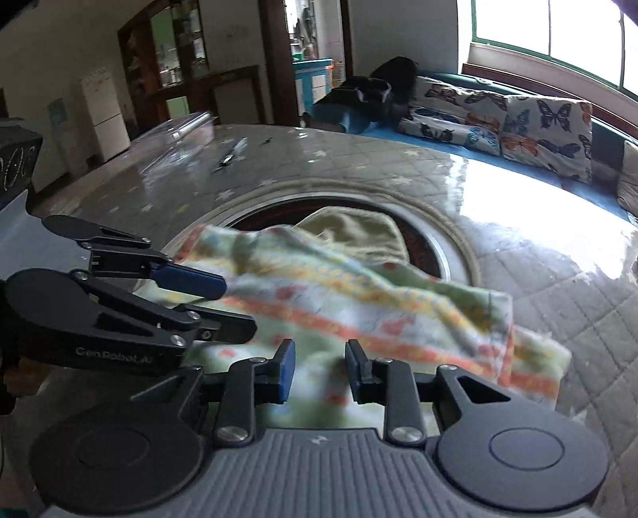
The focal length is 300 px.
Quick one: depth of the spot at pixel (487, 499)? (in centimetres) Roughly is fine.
3 cm or so.
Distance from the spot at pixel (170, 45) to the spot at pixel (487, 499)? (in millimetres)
Approximately 5081 mm.
